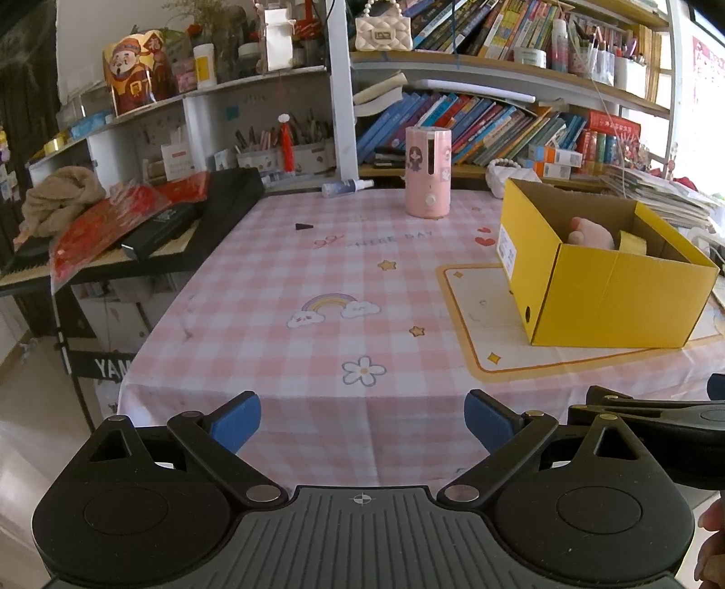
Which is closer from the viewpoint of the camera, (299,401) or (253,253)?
(299,401)

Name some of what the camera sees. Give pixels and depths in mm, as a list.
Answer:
- pink cylindrical humidifier [427,171]: 544 mm
- pink plush toy [588,232]: 385 mm
- small spray bottle [346,186]: 715 mm
- black keyboard [149,236]: 525 mm
- yellow tape roll [631,241]: 346 mm
- open yellow cardboard box [606,295]: 271 mm

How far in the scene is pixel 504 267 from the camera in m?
0.444

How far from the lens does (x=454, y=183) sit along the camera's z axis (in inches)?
30.49

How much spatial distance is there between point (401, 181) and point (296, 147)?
1.032ft

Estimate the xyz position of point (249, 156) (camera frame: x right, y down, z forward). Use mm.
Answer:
(-329, -453, 861)

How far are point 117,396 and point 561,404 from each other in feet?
4.577

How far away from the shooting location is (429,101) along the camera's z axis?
0.701 m

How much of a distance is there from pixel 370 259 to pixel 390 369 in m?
0.212

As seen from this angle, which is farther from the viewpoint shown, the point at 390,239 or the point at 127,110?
the point at 127,110

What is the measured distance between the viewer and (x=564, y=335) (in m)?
0.309

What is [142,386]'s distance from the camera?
0.303 m

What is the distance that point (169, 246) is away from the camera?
55.4 centimetres

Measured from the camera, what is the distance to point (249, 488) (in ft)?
0.198

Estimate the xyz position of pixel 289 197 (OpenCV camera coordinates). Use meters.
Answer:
(-0.176, -0.272, 0.748)

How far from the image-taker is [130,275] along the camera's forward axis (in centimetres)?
55.5

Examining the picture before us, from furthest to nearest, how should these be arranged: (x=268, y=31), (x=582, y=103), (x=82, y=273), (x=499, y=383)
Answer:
(x=582, y=103), (x=82, y=273), (x=268, y=31), (x=499, y=383)

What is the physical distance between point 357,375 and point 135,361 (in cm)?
26.5
